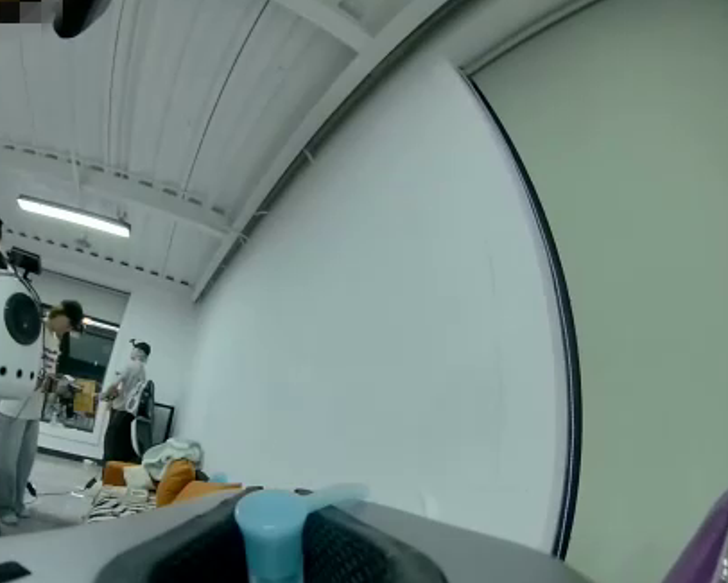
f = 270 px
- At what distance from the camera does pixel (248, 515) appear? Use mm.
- The camera is 66 mm from pixel (248, 515).
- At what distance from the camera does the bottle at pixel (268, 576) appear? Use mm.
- The camera is 58 mm from the bottle at pixel (268, 576).
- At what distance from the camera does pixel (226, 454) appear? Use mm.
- The camera is 1105 mm from pixel (226, 454).
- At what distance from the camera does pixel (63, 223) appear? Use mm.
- The camera is 1913 mm from pixel (63, 223).
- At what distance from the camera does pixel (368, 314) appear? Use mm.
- The camera is 783 mm from pixel (368, 314).
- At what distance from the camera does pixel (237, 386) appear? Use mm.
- The camera is 1313 mm from pixel (237, 386).
